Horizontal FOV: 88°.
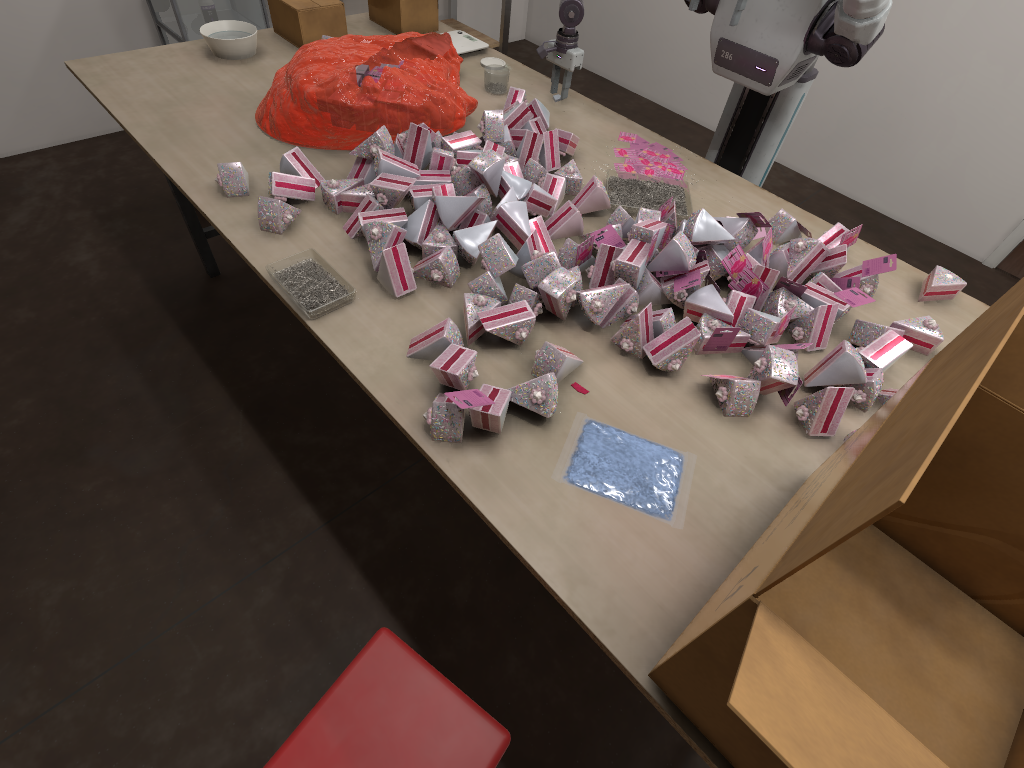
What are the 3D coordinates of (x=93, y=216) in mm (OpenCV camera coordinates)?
(-1762, -705, 2253)

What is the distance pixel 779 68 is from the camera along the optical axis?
1.368 m

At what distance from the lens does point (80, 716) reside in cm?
116.7

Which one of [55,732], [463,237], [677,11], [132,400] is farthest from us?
[677,11]

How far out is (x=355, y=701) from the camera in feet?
2.760

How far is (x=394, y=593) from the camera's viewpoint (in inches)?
54.94

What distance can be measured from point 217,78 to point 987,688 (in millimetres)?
2086

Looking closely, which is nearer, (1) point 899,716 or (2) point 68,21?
(1) point 899,716

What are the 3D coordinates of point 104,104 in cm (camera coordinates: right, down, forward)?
(-104.6, -71.7, 137.3)

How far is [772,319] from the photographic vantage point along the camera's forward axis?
37.90 inches

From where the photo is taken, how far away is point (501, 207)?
3.484 ft

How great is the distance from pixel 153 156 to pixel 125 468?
877mm

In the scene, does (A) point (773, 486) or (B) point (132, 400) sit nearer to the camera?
(A) point (773, 486)

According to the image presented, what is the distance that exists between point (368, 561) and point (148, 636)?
0.524 metres

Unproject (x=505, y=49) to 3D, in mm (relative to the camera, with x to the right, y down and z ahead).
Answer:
(-40, -2078, 3324)

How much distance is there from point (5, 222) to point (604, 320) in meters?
2.574

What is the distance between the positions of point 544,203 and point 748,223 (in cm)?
43.1

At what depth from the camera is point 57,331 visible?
72.52 inches

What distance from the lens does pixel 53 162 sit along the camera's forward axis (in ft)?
8.112

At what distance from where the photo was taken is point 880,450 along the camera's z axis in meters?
0.449

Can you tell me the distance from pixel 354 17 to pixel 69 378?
1.580 m

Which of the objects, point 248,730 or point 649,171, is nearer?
point 248,730

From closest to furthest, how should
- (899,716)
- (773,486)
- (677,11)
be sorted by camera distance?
1. (899,716)
2. (773,486)
3. (677,11)
